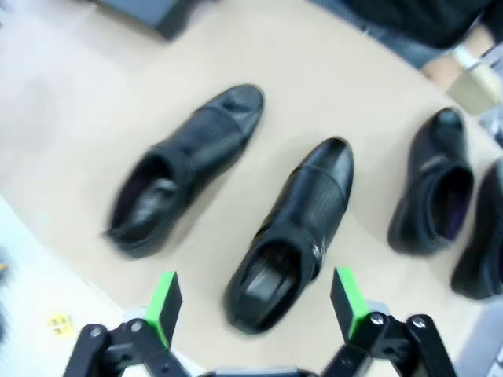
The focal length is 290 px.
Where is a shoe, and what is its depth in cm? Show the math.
Location: (284, 259)
Opposite edges: (264, 220), (325, 253)
Size in the image = √((325 − 264)² + (253 − 220)²) = 69 px
Actual size ≈ 7.2 cm
Distance from the camera = focal length × actual size ÷ size in the image = 290 × 7.2 ÷ 69 = 30.3 cm
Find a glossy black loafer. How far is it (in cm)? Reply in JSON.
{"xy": [430, 212], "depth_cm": 29.8}
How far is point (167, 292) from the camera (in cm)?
11.3
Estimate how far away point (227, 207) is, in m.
0.367
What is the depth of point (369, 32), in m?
0.486
